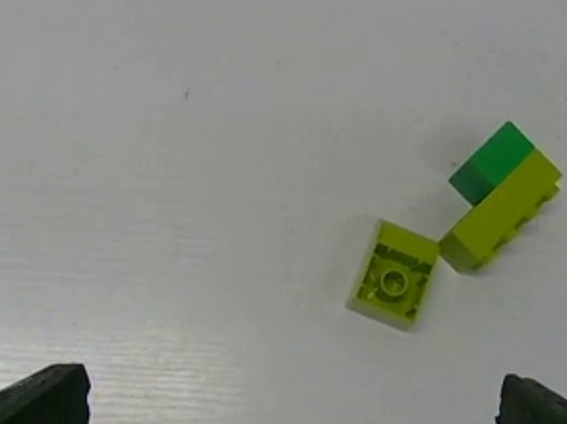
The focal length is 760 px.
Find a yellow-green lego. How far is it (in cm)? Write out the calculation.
Position in the image: (389, 287)
Endpoints: (379, 320), (411, 231)
Apparent size = √((411 - 379)² + (320 - 231)²) = 95 px
Physical size ≈ 4.5 cm
Depth = focal length × physical size / apparent size = 760 × 4.5 / 95 = 36.0 cm
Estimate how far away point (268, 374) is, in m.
0.364
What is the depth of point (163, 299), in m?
0.362
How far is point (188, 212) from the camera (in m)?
0.371
